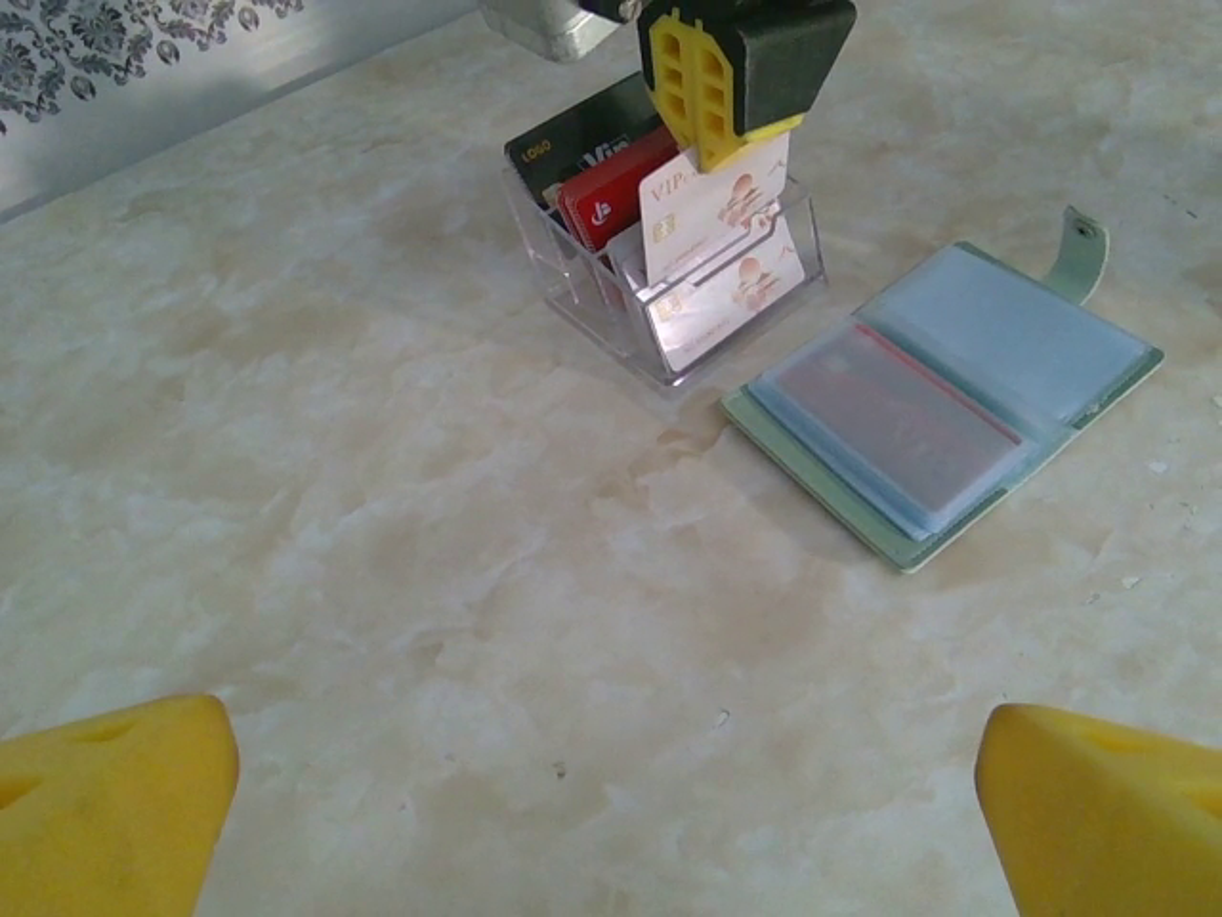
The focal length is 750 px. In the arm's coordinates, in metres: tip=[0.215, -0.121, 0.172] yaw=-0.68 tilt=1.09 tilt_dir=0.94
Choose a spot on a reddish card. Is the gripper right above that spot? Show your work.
Reddish card: at (600, 201)
Where the gripper would land: (656, 900)
Gap right in the image ≈ -0.011 m
Gap up in the image ≈ 0.254 m
Image right, in the arm's axes = (cos(yaw), sin(yaw)) = (cos(-0.68), sin(-0.68)) = (0.778, -0.629)
Image up, in the arm's axes = (-sin(yaw), cos(yaw)) = (0.629, 0.778)
Move = gap right × image right + gap up × image up = -0.011 × (0.778, -0.629) + 0.254 × (0.629, 0.778) = (0.151, 0.205) m
Goal = tip + move = (0.215, -0.121) + (0.151, 0.205) = (0.366, 0.084) m
Distance to move = √(0.151² + 0.205²) = 0.255 m
Lined up (within 0.02 m)? 0.255 ≥ 0.02, so no
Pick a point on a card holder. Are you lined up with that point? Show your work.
Card holder: at (673, 329)
Where the gripper would land: (656, 900)
Gap right in the image ≈ 0.016 m
Gap up in the image ≈ 0.214 m
Image right, in the arm's axes = (cos(yaw), sin(yaw)) = (cos(-0.68), sin(-0.68)) = (0.778, -0.629)
Image up, in the arm's axes = (-sin(yaw), cos(yaw)) = (0.629, 0.778)
Move = gap right × image right + gap up × image up = 0.016 × (0.778, -0.629) + 0.214 × (0.629, 0.778) = (0.147, 0.156) m
Goal = tip + move = (0.215, -0.121) + (0.147, 0.156) = (0.362, 0.035) m
Distance to move = √(0.147² + 0.156²) = 0.214 m
Lined up (within 0.02 m)? 0.214 ≥ 0.02, so no
